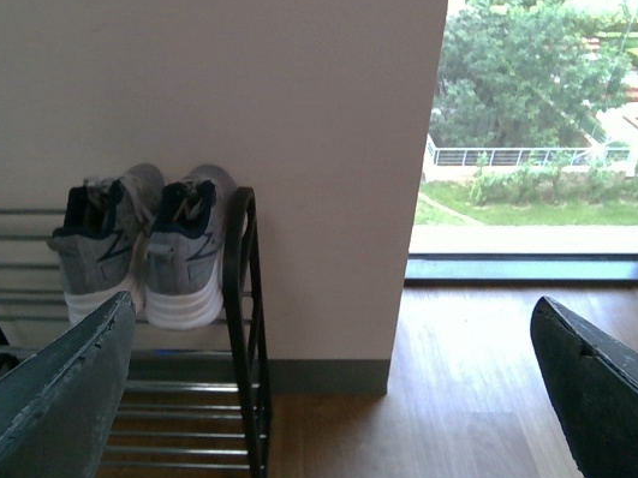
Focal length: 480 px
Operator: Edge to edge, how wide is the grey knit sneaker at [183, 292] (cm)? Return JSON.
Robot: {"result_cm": 7}
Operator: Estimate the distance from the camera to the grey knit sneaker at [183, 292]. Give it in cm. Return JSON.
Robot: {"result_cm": 46}
